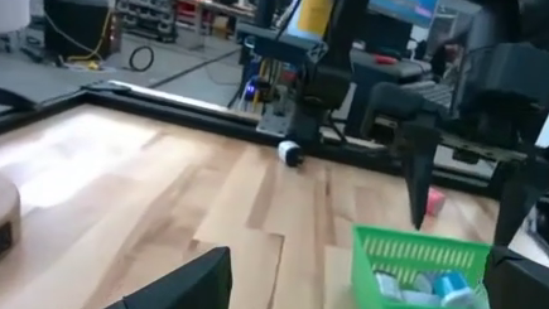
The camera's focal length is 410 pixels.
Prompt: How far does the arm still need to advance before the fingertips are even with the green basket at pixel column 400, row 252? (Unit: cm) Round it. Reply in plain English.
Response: About 25 centimetres, forward only.

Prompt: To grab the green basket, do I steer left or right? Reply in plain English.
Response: The answer is right.

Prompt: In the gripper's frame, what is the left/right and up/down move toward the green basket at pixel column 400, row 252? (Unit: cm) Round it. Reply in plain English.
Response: It's 6 centimetres right and 13 centimetres down in the gripper's frame.

